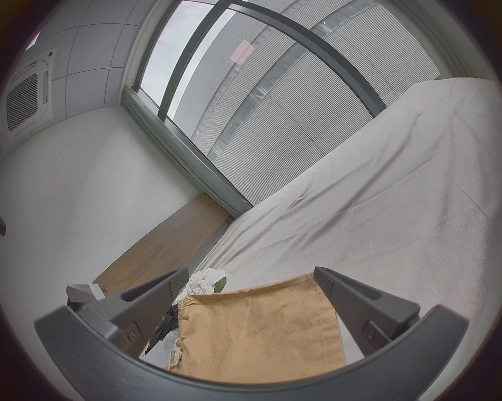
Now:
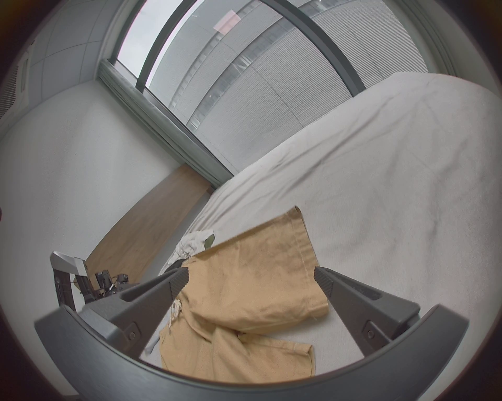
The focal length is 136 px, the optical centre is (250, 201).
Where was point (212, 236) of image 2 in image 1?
[224, 279]
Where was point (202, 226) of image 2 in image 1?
[215, 263]
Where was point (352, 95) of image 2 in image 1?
[373, 116]
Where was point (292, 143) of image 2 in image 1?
[314, 174]
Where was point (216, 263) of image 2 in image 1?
[223, 317]
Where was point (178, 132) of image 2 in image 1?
[197, 162]
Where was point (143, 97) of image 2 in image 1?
[164, 125]
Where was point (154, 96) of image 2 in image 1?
[175, 125]
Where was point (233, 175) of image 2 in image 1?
[252, 205]
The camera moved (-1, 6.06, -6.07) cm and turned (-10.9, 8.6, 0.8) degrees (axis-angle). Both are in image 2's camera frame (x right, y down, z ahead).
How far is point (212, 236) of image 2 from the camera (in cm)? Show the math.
Same point in image 1: (224, 279)
Lens distortion: too large to triangulate
Depth ≈ 56.5 cm
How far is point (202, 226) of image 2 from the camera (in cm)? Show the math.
Same point in image 1: (215, 263)
Lens distortion: too large to triangulate
Depth ≈ 81.7 cm
